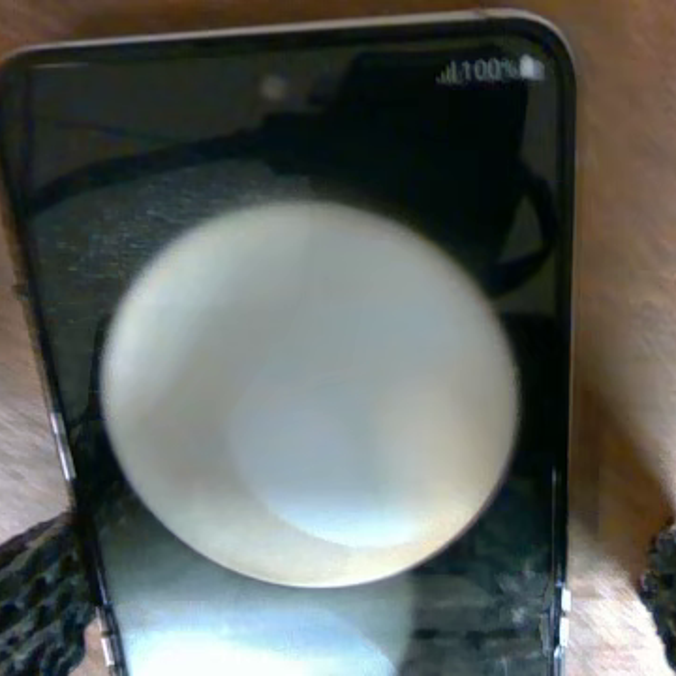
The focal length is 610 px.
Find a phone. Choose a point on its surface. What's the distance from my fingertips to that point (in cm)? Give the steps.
Where the fingertips would meet: pixel (383, 555), depth ~ 9.5 cm
Phone: pixel (399, 115), depth ~ 7.4 cm
Forward = object depth - fingertip depth = 7.4 - 9.5 = -2.1 cm
Right of the fingertips ~ 0.2 cm
Down from the fingertips ~ -6.1 cm
Straight-line distance = sqrt(forward**2 + right**2 + down**2) = sqrt((-2.1)**2 + 0.2**2 + (-6.1)**2) = 6.5 cm
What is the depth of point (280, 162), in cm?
7.5
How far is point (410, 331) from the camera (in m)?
0.08
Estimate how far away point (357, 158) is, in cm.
7.5
